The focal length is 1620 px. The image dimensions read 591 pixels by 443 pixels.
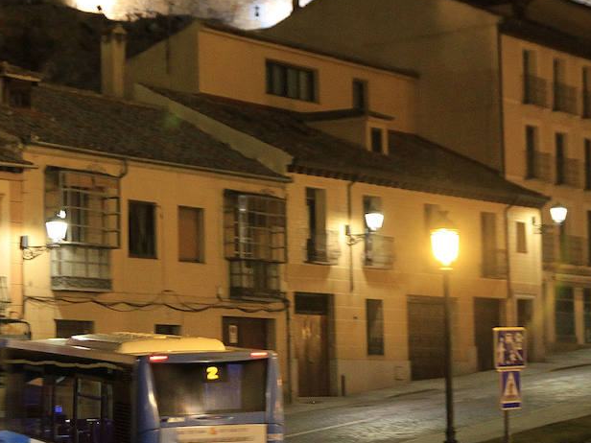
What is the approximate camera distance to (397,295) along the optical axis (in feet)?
136

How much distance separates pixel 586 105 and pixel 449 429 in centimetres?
3282

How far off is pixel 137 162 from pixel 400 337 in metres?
10.2

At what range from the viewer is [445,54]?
48.6 m

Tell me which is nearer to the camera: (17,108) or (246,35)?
(17,108)

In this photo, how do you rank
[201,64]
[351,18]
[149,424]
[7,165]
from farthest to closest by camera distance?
[351,18] → [201,64] → [7,165] → [149,424]

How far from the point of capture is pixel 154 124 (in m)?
38.1

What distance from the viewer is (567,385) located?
36.6 meters

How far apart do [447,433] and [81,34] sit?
5273cm

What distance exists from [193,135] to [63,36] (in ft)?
106

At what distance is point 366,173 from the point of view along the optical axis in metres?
40.2

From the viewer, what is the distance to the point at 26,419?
73.7 ft

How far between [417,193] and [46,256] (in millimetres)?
12935

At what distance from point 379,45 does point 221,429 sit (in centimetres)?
3232

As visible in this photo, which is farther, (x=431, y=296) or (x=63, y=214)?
(x=431, y=296)

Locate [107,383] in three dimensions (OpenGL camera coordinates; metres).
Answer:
(-2.31, -1.99, -20.01)

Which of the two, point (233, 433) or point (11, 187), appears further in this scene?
point (11, 187)

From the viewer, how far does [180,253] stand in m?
36.1

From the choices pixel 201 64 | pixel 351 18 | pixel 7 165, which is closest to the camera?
pixel 7 165

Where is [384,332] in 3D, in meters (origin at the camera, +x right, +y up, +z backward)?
(2.25, -2.80, -41.03)

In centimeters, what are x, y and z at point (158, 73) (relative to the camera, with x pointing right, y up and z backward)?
(-368, 399, -4348)

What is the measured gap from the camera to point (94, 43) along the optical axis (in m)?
70.0

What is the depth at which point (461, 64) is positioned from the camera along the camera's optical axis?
158 ft
